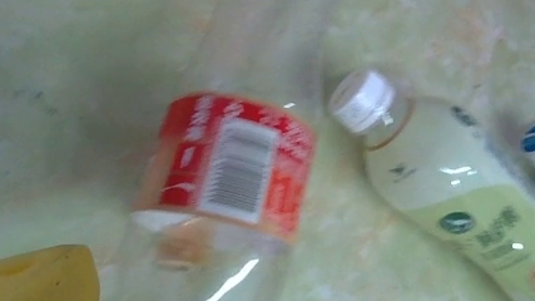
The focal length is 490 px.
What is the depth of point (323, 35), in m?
0.288
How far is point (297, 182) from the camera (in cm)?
17.8
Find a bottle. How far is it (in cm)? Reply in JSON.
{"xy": [439, 169], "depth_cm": 23.2}
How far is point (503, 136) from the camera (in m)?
0.361
